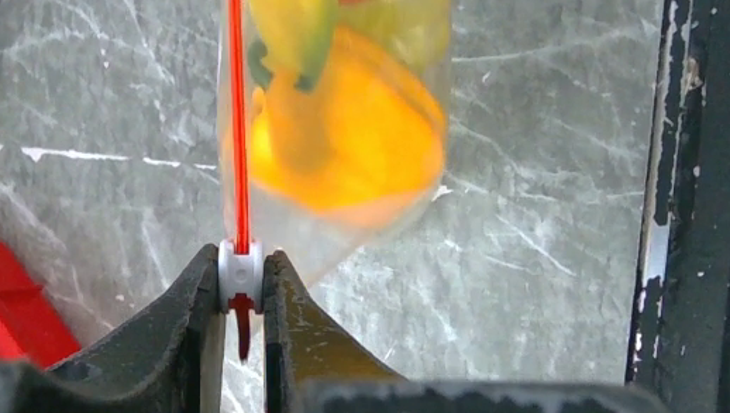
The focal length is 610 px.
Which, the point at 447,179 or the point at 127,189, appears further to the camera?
the point at 127,189

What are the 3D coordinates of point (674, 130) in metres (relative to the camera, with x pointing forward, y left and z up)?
(0.354, -0.164, 0.041)

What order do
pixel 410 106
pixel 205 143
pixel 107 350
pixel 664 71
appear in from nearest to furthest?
pixel 107 350, pixel 410 106, pixel 664 71, pixel 205 143

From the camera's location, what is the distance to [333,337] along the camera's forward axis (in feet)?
0.298

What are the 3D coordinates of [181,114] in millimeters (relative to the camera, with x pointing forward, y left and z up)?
(414, 130, 65)

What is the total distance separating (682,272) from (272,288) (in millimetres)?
299

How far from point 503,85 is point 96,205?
0.292 metres

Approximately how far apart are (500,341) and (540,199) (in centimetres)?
8.5

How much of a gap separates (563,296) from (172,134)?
0.270m

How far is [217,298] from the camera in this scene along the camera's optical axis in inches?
4.09

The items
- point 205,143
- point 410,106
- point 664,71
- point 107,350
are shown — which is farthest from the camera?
point 205,143

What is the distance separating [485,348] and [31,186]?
1.139ft

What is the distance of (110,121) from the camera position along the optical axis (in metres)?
0.426

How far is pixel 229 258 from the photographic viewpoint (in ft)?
0.422

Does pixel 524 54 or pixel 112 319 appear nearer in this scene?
pixel 524 54

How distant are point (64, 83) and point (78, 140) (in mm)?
47

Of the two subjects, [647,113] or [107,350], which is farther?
[647,113]

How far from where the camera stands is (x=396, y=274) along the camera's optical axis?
0.381 m

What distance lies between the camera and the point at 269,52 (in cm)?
19.9

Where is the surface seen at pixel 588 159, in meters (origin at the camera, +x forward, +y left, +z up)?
(0.362, -0.123, 0.026)

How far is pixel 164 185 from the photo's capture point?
0.415 meters

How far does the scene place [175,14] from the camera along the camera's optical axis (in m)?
0.418

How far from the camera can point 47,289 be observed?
1.419 ft
